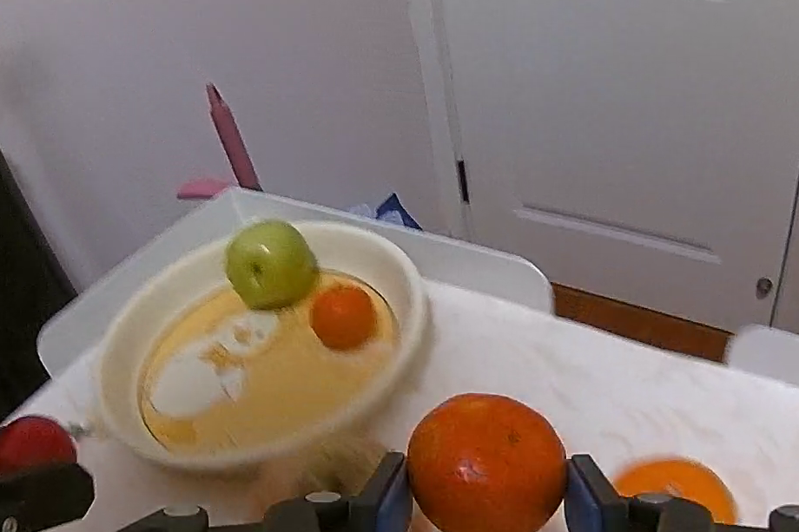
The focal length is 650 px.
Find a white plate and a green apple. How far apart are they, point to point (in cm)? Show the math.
White plate: pixel (351, 250), depth: about 40.6 cm
Green apple: pixel (268, 261), depth: about 37.1 cm
Gap in the image plane: about 4.5 cm
Depth gap = 40.6 - 37.1 = 3.5 cm
Distance = sqrt(gap in the image plane^2 + depth gap^2) = sqrt(4.5^2 + 3.5^2) = 5.7 cm
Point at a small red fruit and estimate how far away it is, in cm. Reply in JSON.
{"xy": [28, 442], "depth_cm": 15.9}
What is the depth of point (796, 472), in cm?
27.5
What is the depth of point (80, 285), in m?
0.808
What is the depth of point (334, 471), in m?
0.232
